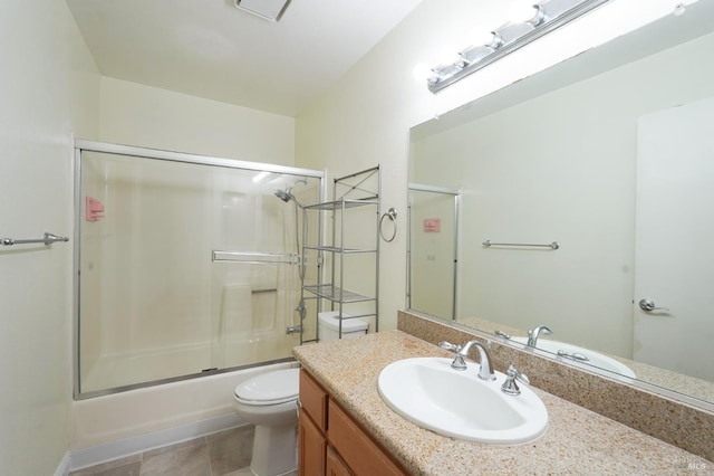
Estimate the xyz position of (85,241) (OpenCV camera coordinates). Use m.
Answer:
(-1.72, 0.02, 1.87)

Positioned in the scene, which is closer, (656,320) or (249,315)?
(656,320)

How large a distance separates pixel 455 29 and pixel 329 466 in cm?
179

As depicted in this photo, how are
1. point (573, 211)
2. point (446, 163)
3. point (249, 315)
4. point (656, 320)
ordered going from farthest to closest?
point (249, 315)
point (446, 163)
point (573, 211)
point (656, 320)

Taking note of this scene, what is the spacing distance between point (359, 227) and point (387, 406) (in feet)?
4.28

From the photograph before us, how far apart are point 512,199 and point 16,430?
6.79 ft

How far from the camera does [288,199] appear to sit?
8.55ft

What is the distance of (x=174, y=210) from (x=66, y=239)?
3.62 ft

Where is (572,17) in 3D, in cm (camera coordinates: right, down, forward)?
(66, -68, 91)

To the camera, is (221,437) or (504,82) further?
(221,437)

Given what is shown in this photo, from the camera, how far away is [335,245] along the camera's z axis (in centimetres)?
234

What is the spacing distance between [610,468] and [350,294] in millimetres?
1536

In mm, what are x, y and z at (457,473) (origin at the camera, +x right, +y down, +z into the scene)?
(202, 469, 590)

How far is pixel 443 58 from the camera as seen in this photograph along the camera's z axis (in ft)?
4.31

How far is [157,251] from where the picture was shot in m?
2.47

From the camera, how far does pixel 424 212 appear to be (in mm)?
1506

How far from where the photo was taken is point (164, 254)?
98.3 inches

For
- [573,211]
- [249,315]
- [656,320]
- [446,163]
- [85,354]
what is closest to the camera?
[656,320]

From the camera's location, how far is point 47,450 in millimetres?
1372

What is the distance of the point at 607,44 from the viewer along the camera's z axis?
862 millimetres

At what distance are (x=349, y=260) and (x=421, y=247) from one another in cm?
73

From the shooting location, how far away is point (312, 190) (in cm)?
254

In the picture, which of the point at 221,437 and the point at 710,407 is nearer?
the point at 710,407
